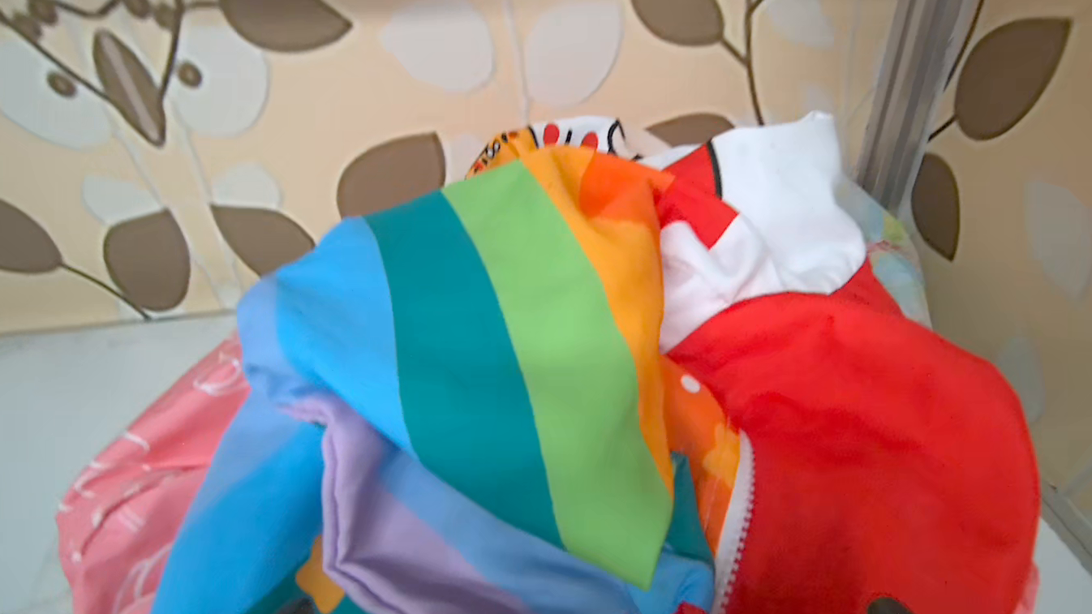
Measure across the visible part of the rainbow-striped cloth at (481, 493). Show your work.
Physical size ≈ 17.2 cm
Edges: (235, 420), (713, 562)
Apparent size = √((713 − 235)² + (562 − 420)²) = 499 px
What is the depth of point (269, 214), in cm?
45.7
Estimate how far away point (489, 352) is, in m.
0.162
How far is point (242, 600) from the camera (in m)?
0.151
